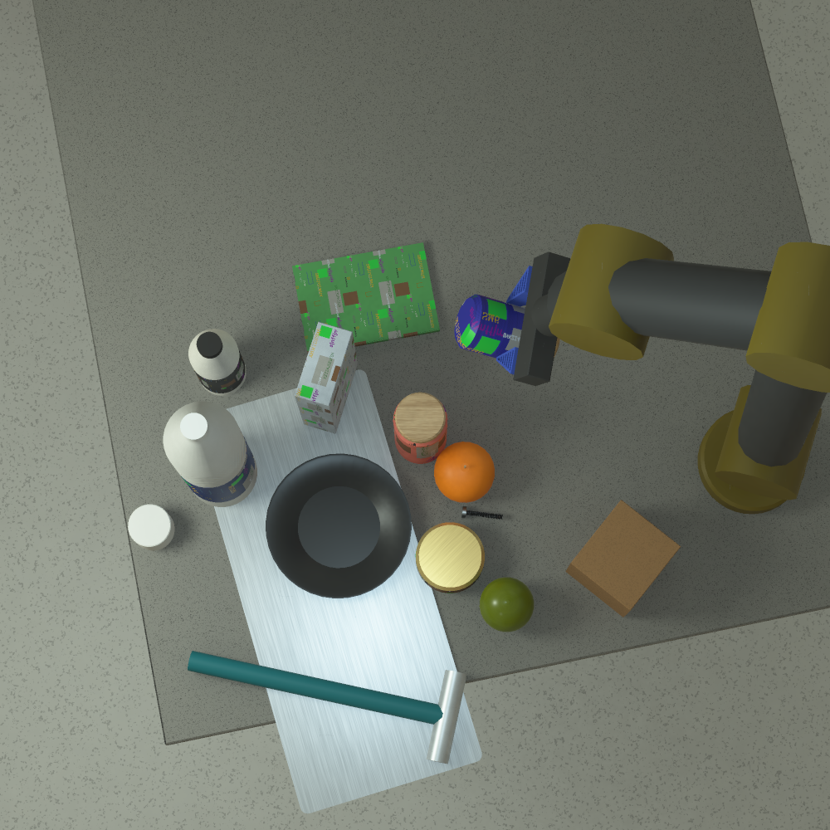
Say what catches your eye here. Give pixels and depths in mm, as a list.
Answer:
- hammer (350, 695): 2390 mm
- bolt (480, 514): 2451 mm

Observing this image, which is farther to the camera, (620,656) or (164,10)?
(620,656)

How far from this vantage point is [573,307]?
6.424 feet

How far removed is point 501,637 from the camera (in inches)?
95.72

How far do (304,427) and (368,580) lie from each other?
212 mm

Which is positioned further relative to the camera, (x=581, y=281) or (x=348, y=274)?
(x=348, y=274)

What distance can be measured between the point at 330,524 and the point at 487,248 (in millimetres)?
409

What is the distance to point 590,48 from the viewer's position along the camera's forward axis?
8.459ft

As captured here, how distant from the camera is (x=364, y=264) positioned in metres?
2.514

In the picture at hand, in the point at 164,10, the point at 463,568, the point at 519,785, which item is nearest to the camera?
the point at 463,568

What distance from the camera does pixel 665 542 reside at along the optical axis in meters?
2.363

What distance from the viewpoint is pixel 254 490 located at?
8.088 feet

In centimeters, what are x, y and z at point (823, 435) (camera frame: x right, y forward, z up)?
(51.4, 247.8, -2.6)

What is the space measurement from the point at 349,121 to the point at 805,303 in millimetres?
956

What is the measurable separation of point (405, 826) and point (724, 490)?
3.704ft

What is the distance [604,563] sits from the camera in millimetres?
2358

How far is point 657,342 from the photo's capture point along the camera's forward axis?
2502 millimetres

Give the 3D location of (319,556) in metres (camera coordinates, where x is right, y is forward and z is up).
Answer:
(-0.118, 2.445, -0.176)
